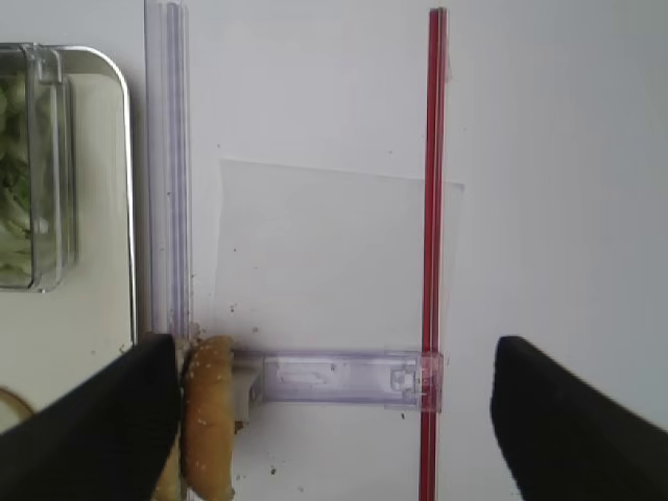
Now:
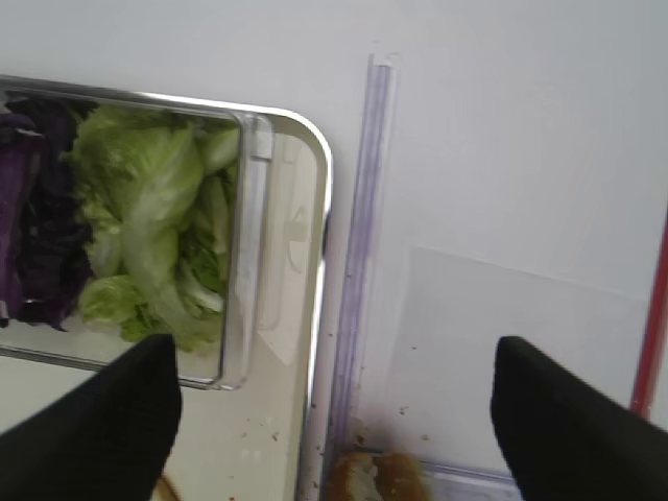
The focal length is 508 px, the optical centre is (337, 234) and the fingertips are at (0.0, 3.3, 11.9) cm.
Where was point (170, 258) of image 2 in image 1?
out of view
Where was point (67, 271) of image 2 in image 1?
out of view
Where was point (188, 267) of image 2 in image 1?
[10, 194]
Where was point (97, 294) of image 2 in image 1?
out of view
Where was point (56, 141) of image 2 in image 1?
out of view
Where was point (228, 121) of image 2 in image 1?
[13, 55]
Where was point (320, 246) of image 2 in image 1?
[129, 168]
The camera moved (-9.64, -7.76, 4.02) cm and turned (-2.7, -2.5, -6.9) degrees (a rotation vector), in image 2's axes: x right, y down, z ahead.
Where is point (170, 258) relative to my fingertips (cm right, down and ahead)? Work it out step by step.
In image 1: out of view, so can't triangulate
Estimated depth ≈ 25.2 cm
Right of the camera = (x − centre x) × depth ÷ focal length = (170 − 337) × 25.2 ÷ 508 = -8.3 cm
Down from the camera = (y − centre y) × depth ÷ focal length = (258 − 234) × 25.2 ÷ 508 = 1.2 cm
From the fingertips = (right, down, depth) − fingertips = (-8.3, 1.2, 25.2) − (0.0, 3.3, 11.9) = (-8.3, -2.1, 13.3) cm
Would closing now pinch that exact spot? no
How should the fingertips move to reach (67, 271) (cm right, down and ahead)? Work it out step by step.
In image 1: out of view, so can't triangulate
Estimated depth ≈ 27.7 cm
Right of the camera ≈ -14.5 cm
Down from the camera ≈ 2.0 cm
From the fingertips = (right, down, depth) − fingertips = (-14.5, 2.0, 27.7) − (0.0, 3.3, 11.9) = (-14.5, -1.3, 15.8) cm
Would closing now pinch that exact spot? no
